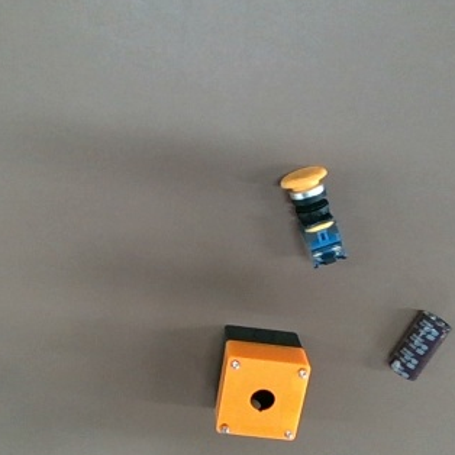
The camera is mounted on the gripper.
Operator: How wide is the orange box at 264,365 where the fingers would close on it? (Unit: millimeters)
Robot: about 74 mm
